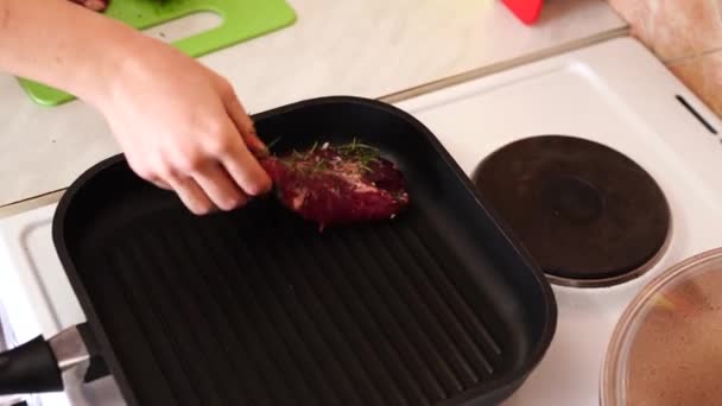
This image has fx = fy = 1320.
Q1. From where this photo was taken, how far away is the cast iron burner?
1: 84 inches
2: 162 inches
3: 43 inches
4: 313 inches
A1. 3

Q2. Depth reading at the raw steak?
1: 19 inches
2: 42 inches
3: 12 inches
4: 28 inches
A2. 2

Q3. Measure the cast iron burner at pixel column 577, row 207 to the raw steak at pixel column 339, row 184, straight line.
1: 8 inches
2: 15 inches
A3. 1

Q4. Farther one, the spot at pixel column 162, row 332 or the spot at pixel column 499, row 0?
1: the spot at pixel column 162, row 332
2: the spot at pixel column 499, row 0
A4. 2

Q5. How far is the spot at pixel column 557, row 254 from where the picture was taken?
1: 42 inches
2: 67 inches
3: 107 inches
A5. 1

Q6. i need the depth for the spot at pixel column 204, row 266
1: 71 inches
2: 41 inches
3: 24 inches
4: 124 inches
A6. 2

